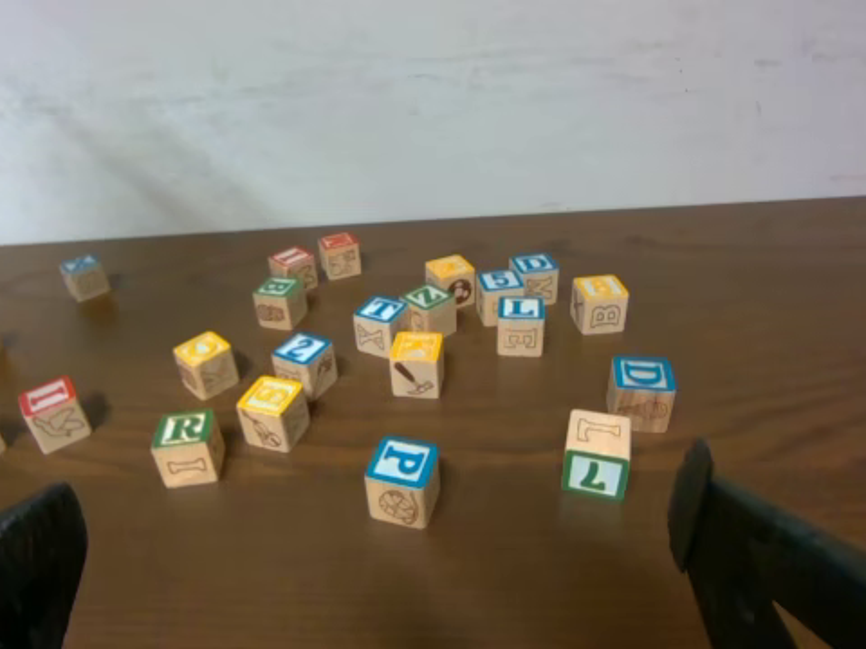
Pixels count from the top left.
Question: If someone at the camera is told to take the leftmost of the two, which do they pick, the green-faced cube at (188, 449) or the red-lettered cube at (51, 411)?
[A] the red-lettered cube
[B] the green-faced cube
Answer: [A] the red-lettered cube

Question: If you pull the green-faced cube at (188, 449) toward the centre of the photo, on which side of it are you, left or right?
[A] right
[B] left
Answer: [A] right

